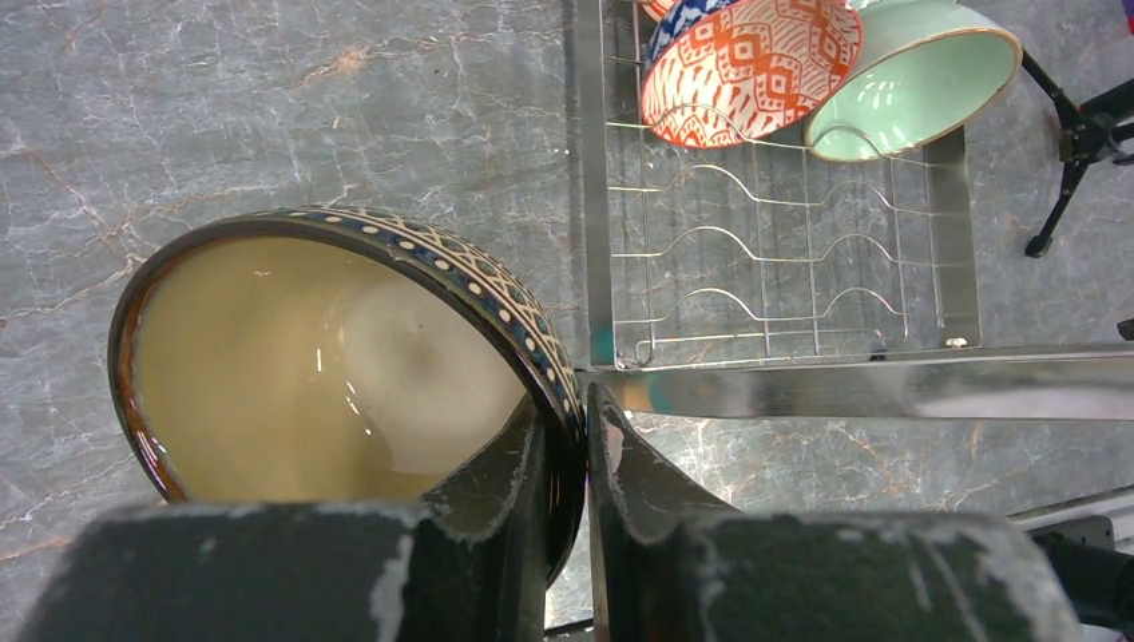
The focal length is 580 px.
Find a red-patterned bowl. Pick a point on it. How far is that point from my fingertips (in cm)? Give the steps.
Where the fingertips would meet: at (568, 395), depth ≈ 14.9 cm
Red-patterned bowl: at (749, 59), depth ≈ 33.8 cm
Ahead = object depth − fingertip depth = 33.8 − 14.9 = 18.9 cm
Right of the fingertips ≈ 10.4 cm
Down from the fingertips ≈ -17.4 cm
Distance = √(ahead² + right² + down²) = √(18.9² + 10.4² + (-17.4)²) = 27.7 cm
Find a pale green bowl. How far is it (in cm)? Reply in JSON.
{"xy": [939, 59], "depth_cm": 34.4}
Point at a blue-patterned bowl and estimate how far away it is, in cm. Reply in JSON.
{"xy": [447, 266], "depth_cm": 11.6}
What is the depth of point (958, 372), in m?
0.171
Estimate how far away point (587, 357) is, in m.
0.362
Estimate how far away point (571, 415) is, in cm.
11.7
